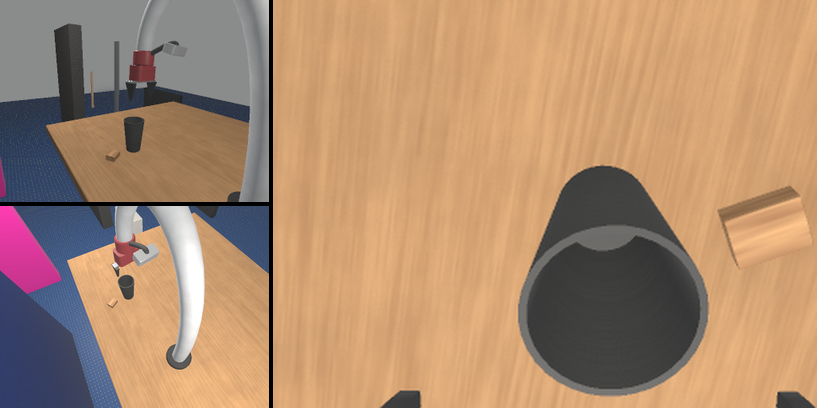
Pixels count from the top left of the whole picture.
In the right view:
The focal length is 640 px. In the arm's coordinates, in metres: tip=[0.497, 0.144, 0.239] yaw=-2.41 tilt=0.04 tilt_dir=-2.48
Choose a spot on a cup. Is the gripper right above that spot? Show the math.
Cup: at (610, 289)
Where the gripper would land: (588, 177)
Offset right in the image ≈ 0.010 m
Offset up in the image ≈ -0.043 m
Image right, in the arm's axes = (cos(yaw), sin(yaw)) = (cos(-2.41), sin(-2.41)) = (-0.744, -0.668)
Image up, in the arm's axes = (-sin(yaw), cos(yaw)) = (0.668, -0.744)
Move = offset right * image right + offset up * image up = 0.010 * (-0.744, -0.668) + (-0.043) * (0.668, -0.744) = (-0.036, 0.025) m
Goal = tip + move = (0.497, 0.144) + (-0.036, 0.025) = (0.461, 0.169) m
Distance to move = sqrt((-0.036)^2 + 0.025^2) = 0.044 m
Lined up (within 0.02 m)? 0.044 >= 0.02, so no
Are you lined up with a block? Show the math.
Block: at (765, 226)
Where the gripper would land: (588, 177)
Offset right in the image ≈ 0.088 m
Offset up in the image ≈ -0.021 m
Image right, in the arm's axes = (cos(yaw), sin(yaw)) = (cos(-2.41), sin(-2.41)) = (-0.744, -0.668)
Image up, in the arm's axes = (-sin(yaw), cos(yaw)) = (0.668, -0.744)
Move = offset right * image right + offset up * image up = 0.088 * (-0.744, -0.668) + (-0.021) * (0.668, -0.744) = (-0.080, -0.043) m
Goal = tip + move = (0.497, 0.144) + (-0.080, -0.043) = (0.417, 0.101) m
Distance to move = sqrt((-0.080)^2 + (-0.043)^2) = 0.091 m
Lined up (within 0.02 m)? 0.091 >= 0.02, so no
